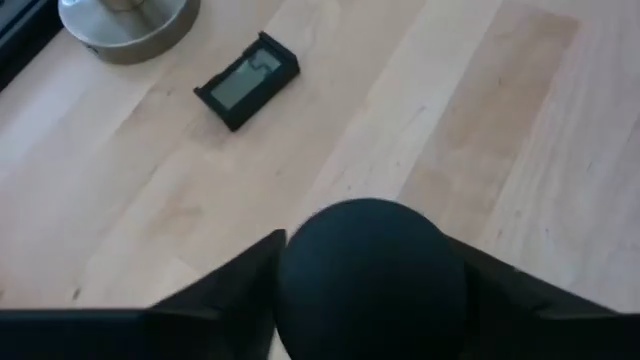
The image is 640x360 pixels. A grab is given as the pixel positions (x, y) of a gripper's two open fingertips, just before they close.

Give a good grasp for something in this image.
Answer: [[225, 63], [277, 108]]

